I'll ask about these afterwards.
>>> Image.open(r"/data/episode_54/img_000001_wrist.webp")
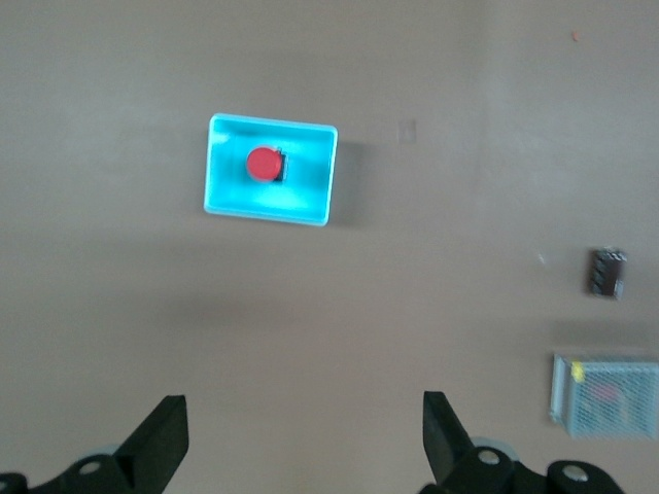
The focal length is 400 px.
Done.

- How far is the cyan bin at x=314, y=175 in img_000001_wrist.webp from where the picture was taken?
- 20.3 inches.
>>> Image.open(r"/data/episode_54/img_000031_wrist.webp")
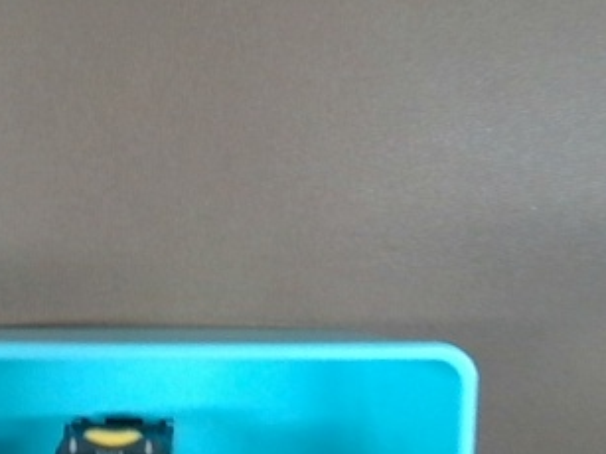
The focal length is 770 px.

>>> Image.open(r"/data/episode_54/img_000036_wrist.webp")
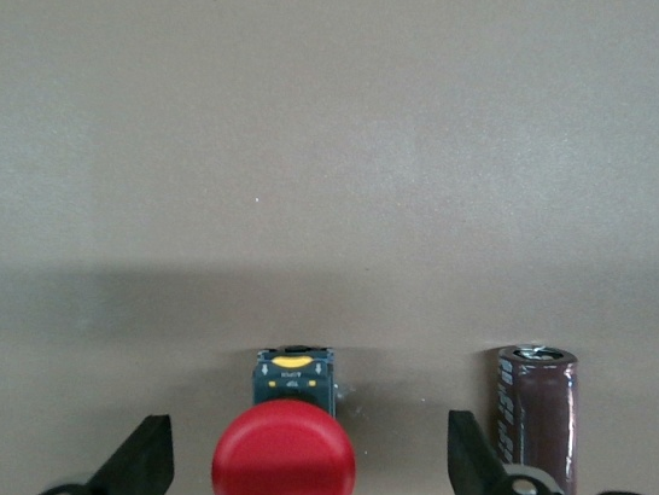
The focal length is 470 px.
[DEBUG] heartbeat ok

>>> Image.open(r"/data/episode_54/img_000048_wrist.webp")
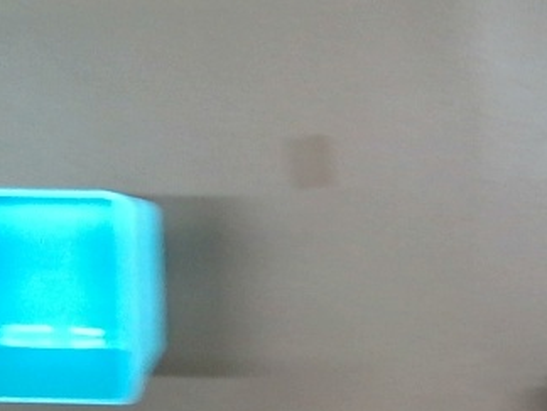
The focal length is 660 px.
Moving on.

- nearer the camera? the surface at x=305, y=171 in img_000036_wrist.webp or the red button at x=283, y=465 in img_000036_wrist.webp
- The red button at x=283, y=465 in img_000036_wrist.webp.
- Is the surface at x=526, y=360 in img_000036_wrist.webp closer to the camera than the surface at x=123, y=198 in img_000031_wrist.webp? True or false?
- True.
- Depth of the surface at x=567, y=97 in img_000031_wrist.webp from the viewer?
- 9.3 inches.
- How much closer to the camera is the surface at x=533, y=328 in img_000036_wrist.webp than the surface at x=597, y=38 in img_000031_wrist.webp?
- 1.5 inches.
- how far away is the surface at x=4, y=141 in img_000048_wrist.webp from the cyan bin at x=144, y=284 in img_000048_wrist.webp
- 4.8 inches.
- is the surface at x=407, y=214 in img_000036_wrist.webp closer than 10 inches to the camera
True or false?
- True.
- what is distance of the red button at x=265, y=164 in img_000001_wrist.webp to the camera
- 17.1 inches.
